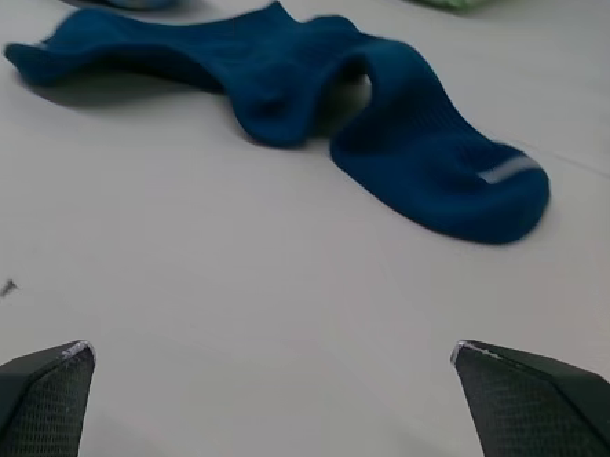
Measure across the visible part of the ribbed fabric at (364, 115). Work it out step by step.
Actual size ≈ 23.1 cm
Edge pixels: (78, 11), (546, 181)
Size in the image = sqrt((546 - 78)^2 + (181 - 11)^2) = 498 px
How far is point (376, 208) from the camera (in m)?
0.206
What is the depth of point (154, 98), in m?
0.246
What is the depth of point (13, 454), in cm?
6.6
